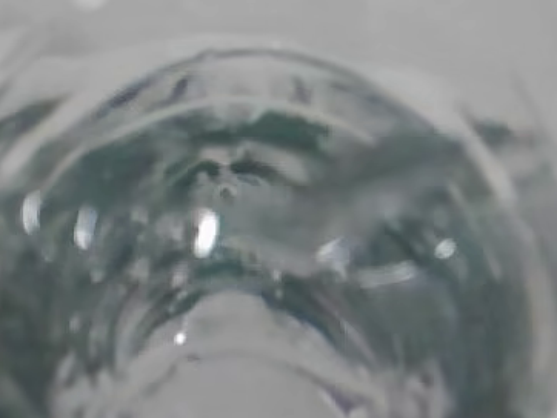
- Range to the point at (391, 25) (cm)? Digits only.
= 36.6
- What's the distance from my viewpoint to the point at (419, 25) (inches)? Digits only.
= 14.4
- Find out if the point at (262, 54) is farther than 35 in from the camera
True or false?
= false
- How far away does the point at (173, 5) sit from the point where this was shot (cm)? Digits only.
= 37.0
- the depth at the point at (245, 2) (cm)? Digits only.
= 36.6
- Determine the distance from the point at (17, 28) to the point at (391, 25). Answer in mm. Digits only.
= 184
